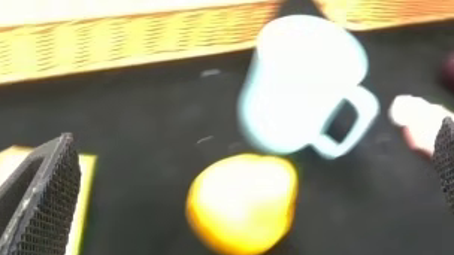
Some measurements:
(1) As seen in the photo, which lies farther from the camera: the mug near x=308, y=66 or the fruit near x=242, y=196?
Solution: The mug.
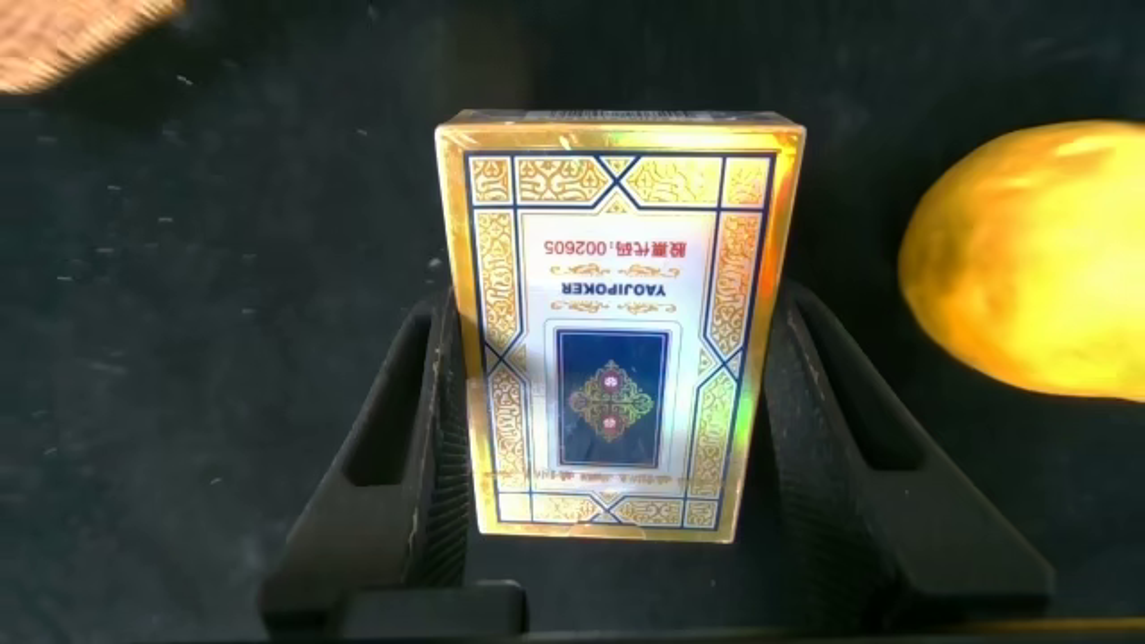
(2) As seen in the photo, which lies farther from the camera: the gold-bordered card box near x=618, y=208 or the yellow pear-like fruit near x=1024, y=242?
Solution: The yellow pear-like fruit.
